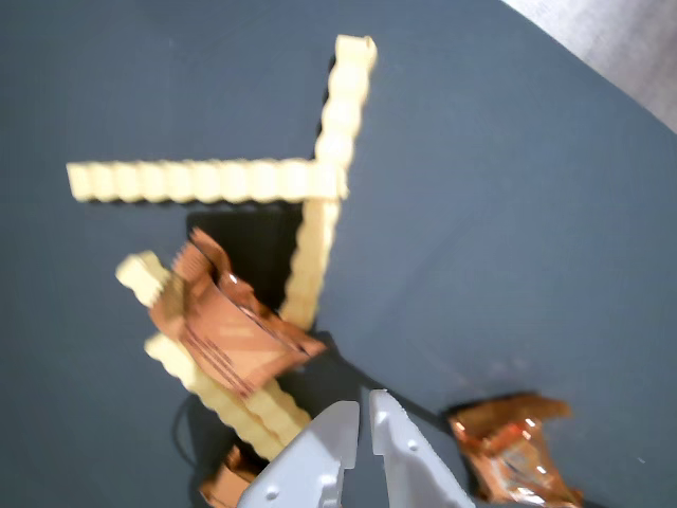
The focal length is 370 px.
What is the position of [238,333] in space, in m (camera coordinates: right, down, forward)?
(-0.023, 0.018, 0.121)

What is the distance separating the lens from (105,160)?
0.457 ft

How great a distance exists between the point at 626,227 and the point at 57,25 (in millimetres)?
213

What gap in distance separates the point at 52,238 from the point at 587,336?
213 mm

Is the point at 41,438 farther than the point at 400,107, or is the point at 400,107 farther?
the point at 41,438

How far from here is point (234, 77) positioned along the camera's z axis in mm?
128

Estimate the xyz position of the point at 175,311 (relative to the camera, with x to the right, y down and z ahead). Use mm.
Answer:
(-49, 12, 135)

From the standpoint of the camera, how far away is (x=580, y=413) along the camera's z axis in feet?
0.479

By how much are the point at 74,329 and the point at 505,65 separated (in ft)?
0.639

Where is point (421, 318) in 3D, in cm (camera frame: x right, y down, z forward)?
(4.4, 1.6, 14.3)

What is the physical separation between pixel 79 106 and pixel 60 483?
0.180 meters

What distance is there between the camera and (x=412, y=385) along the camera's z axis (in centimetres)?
15.1

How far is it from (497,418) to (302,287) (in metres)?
0.091

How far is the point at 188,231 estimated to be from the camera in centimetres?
14.4

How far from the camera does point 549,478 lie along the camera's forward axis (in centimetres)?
14.3

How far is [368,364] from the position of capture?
5.95 inches

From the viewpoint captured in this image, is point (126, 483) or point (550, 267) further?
point (126, 483)

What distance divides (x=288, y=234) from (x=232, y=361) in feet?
0.167

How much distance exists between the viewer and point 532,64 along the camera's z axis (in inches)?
4.62

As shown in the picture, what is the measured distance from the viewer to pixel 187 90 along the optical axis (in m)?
0.131
